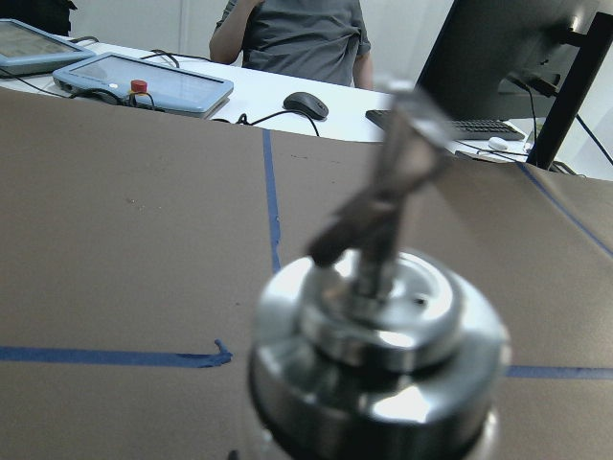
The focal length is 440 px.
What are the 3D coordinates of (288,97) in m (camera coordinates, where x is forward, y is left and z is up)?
(1.010, 0.043, 0.299)

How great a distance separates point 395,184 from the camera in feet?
0.463

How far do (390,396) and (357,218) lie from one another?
0.191 ft

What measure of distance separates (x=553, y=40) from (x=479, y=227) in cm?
43.1

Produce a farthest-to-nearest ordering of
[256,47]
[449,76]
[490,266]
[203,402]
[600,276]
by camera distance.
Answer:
1. [256,47]
2. [449,76]
3. [600,276]
4. [490,266]
5. [203,402]

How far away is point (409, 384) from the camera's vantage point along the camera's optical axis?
144 millimetres

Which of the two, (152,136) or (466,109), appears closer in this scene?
(152,136)

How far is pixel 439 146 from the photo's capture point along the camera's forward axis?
13.4 cm

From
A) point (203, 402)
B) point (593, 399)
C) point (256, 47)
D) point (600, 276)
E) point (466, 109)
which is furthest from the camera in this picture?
point (256, 47)

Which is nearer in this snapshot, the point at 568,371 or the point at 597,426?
the point at 597,426

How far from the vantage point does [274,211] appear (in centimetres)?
43.9

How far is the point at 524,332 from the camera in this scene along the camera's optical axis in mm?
365

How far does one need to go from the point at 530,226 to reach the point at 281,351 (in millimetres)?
472

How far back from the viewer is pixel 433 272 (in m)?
0.171

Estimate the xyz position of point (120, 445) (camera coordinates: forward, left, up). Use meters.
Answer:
(0.223, 0.094, -0.109)

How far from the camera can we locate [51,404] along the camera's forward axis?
0.232 metres

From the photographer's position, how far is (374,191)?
0.478 ft

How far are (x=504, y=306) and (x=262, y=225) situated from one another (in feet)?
0.747

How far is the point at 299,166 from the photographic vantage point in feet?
1.760

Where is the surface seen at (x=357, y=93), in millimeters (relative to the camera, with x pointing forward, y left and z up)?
(1247, -141, 380)

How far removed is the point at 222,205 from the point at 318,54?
1.297m

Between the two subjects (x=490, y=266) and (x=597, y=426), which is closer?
(x=597, y=426)

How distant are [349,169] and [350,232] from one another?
16.39 inches
